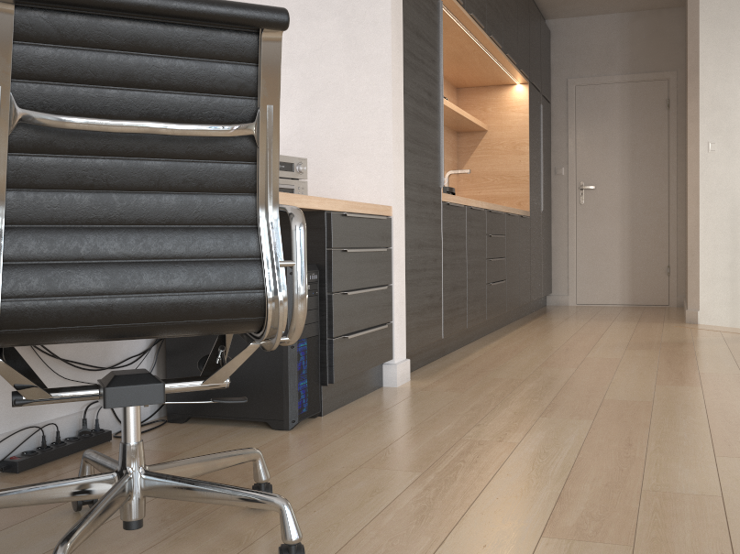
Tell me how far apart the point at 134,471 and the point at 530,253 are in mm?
5298

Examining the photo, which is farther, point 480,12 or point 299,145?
point 480,12

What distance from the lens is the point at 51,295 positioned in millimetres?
1351

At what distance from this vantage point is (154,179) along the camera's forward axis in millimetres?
1411

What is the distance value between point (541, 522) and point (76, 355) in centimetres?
149

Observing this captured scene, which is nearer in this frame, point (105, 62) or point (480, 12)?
point (105, 62)

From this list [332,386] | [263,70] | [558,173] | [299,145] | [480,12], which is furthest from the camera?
[558,173]

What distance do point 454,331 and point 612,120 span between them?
157 inches

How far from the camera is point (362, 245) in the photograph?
304cm

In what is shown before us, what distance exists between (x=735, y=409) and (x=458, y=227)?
1900 millimetres

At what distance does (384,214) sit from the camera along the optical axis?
327 cm

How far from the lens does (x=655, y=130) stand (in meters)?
7.26

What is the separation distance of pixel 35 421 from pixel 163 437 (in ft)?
1.26

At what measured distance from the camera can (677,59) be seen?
7169 millimetres

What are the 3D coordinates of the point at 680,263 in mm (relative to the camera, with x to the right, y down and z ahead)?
(2811, -124, 7230)

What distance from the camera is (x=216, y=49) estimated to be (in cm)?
138

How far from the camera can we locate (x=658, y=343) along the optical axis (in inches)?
183

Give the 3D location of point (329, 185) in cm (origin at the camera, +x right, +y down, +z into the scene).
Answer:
(-17, -39, 345)

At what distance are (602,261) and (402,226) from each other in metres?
4.50

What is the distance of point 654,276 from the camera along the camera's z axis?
7.31 metres

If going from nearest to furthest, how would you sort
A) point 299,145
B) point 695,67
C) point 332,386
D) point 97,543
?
point 97,543, point 332,386, point 299,145, point 695,67

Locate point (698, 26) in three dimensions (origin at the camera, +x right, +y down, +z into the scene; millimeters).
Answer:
(2327, -1782, 5639)
